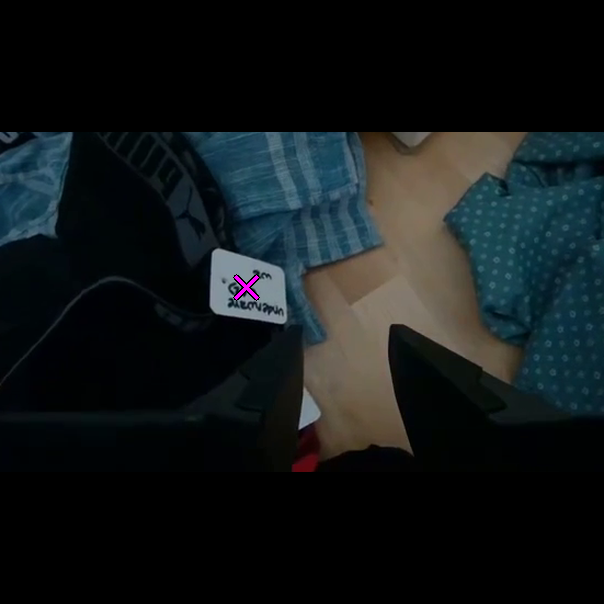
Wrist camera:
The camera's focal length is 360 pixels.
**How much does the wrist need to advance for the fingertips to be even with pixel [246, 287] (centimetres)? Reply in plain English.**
Along where the gripper points, the separation between its tips and pixel [246, 287] is 8.1 cm.

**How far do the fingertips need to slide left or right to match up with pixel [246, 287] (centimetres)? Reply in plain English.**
The horizontal offset in the image from the tool tip to pixel [246, 287] is 4.7 cm to the left.

